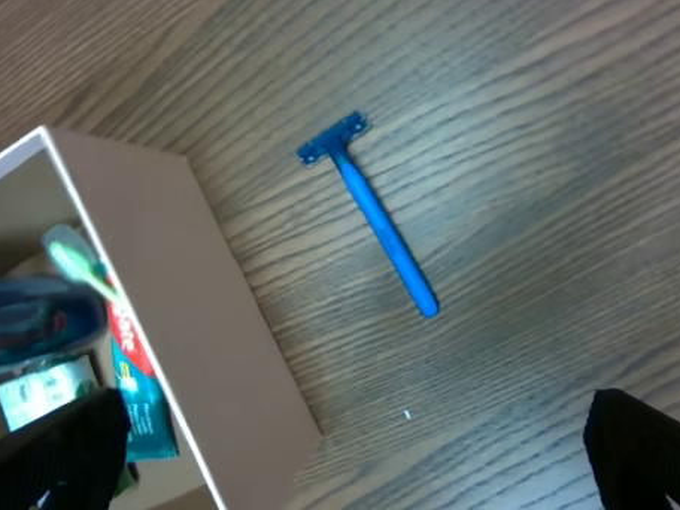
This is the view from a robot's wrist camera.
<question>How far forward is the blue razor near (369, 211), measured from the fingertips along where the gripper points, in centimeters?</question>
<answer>16.4cm</answer>
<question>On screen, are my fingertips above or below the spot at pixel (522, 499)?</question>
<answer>above</answer>
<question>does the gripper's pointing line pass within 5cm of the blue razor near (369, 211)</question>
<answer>yes</answer>
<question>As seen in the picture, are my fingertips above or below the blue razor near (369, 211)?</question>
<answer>below</answer>
